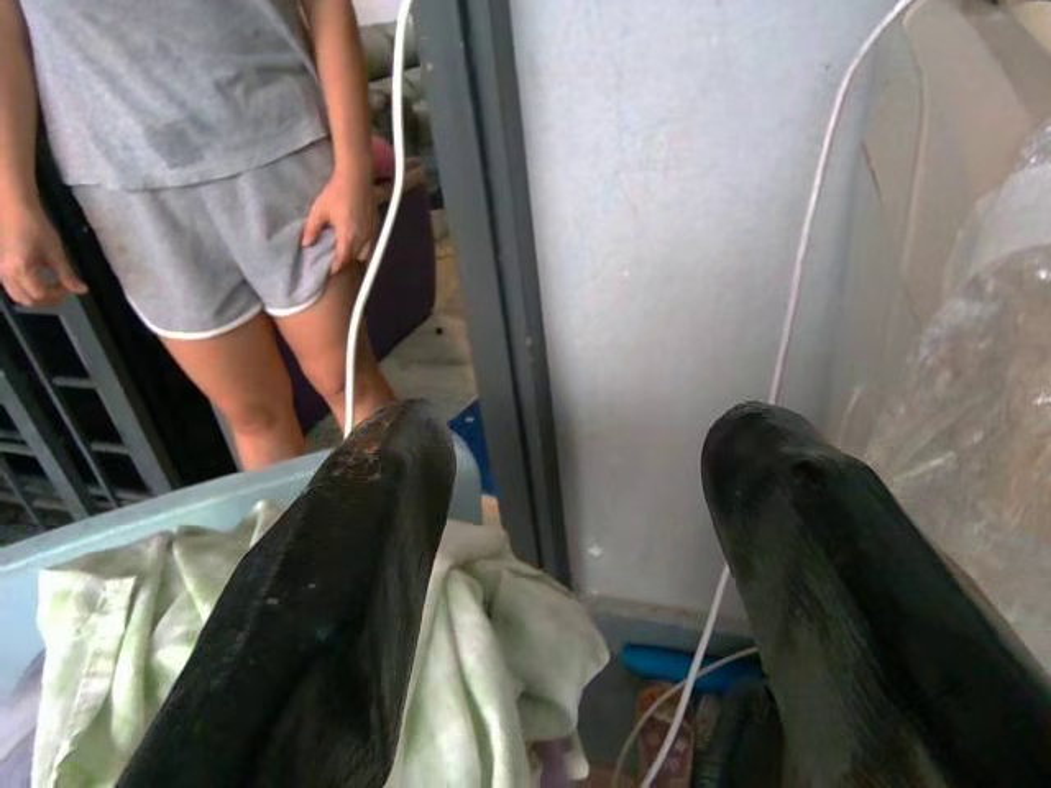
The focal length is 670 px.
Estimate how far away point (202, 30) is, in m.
0.72
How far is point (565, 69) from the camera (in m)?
0.68
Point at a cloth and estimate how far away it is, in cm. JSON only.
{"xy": [161, 91], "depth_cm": 73.9}
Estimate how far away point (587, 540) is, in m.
0.98
